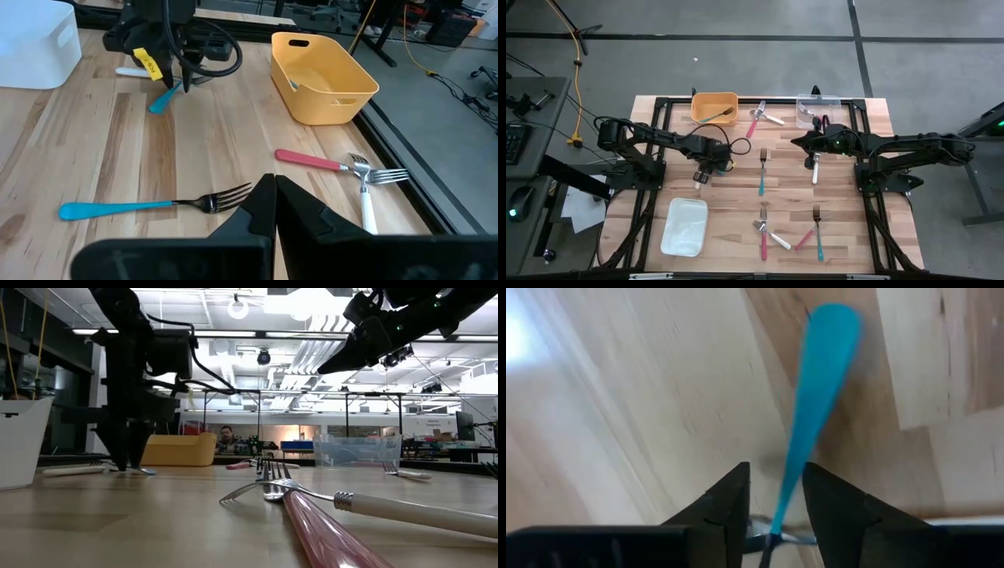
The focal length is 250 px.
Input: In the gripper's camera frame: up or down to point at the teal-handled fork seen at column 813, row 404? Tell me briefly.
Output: Looks like up.
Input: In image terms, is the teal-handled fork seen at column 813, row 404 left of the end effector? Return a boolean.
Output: false
